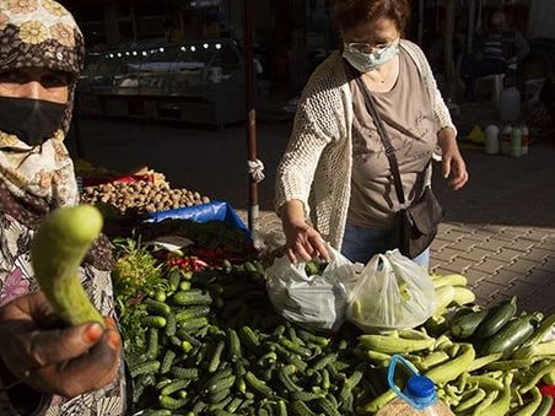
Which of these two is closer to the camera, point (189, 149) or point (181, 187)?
point (181, 187)

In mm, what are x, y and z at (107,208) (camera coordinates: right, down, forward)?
(-1326, 0, 4793)

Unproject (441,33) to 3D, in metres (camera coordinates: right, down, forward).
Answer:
(3.55, -3.78, 13.42)

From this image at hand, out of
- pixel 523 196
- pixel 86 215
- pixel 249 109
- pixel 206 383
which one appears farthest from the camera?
pixel 523 196

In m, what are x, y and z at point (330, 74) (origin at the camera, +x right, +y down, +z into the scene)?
(0.24, -0.60, 2.77)

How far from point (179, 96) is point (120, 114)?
1963 mm

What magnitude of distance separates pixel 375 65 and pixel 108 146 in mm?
8592

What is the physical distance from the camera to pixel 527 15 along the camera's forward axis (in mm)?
12083

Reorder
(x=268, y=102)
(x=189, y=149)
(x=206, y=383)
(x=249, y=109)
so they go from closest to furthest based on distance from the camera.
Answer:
(x=206, y=383) < (x=249, y=109) < (x=189, y=149) < (x=268, y=102)

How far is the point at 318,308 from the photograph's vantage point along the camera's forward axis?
8.56 feet

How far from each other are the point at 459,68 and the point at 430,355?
10.8 m

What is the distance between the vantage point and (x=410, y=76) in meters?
2.89

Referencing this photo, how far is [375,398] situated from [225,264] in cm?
105

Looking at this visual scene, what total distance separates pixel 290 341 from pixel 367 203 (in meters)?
0.77

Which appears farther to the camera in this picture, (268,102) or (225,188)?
(268,102)

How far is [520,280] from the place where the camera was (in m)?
5.11

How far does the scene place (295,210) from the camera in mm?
2560

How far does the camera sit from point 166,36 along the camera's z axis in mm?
15411

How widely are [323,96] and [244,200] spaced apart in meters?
4.75

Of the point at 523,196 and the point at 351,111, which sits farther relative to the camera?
the point at 523,196

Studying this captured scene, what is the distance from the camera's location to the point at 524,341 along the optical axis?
2.78m

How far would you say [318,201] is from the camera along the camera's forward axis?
2977mm

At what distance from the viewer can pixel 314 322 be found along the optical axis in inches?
103
